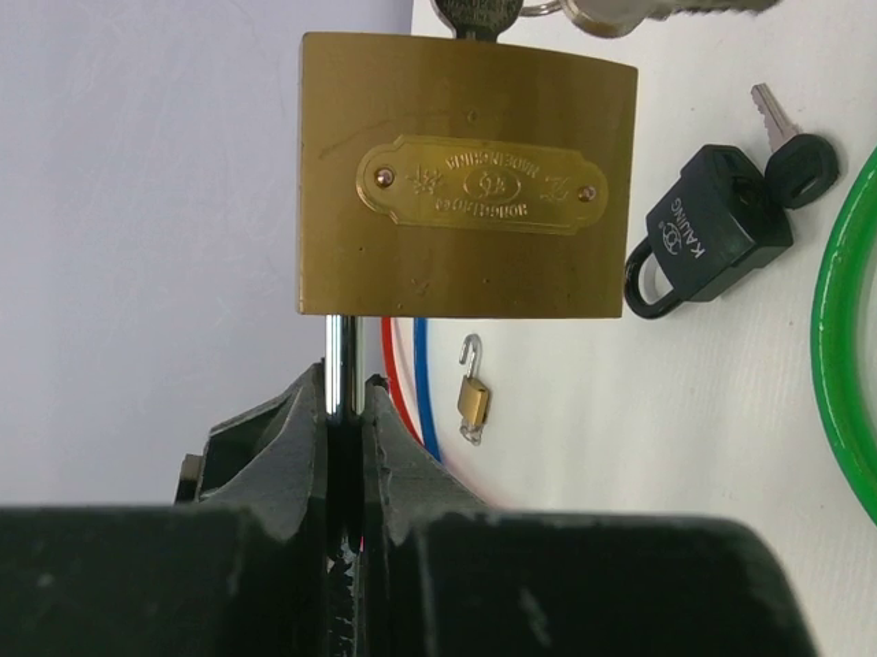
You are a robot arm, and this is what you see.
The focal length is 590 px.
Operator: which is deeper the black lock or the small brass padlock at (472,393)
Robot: small brass padlock
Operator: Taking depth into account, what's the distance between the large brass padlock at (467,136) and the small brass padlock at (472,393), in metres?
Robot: 0.410
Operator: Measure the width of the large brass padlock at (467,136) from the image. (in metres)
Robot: 0.063
